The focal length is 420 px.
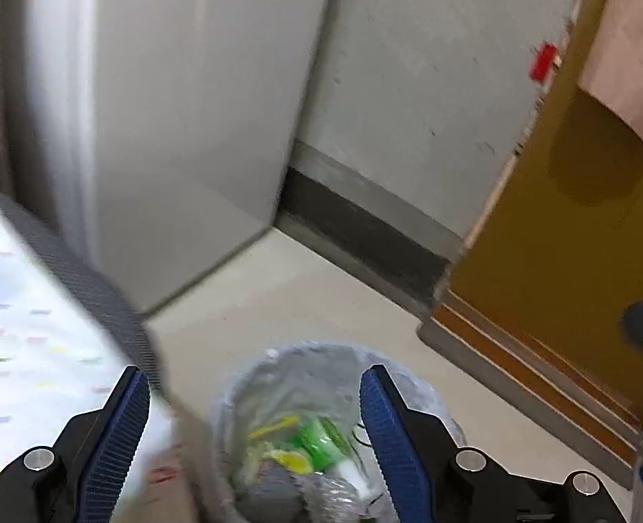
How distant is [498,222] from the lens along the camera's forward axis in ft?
2.558

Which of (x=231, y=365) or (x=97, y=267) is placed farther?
(x=231, y=365)

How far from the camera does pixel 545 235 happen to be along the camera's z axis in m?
0.738

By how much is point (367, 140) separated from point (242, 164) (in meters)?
0.296

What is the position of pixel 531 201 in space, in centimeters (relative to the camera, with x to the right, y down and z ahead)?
(39.8, -11.2, 72.3)

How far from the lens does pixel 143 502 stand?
0.445 feet

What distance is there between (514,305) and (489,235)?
17.1cm

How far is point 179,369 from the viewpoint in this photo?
0.674 meters

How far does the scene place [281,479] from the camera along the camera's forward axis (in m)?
0.409

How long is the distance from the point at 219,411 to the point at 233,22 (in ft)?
1.621

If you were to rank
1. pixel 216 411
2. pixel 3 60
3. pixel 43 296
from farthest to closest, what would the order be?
pixel 3 60
pixel 216 411
pixel 43 296

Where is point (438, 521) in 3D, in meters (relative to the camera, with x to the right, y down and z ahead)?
(0.023, 0.046, 0.064)

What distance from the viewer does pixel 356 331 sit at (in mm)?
863

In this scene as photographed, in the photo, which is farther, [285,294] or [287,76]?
[285,294]

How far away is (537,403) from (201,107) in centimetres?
89.6

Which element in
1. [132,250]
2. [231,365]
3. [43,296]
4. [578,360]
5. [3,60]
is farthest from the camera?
[578,360]

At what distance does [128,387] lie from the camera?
0.095 meters

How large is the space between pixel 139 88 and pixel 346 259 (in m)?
0.677

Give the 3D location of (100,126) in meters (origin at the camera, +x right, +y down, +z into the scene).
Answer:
(-0.246, -0.157, 0.416)

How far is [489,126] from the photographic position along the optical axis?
75.2 centimetres

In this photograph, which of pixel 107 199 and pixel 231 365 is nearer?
pixel 107 199

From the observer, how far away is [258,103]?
0.684m

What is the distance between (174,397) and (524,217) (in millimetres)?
705
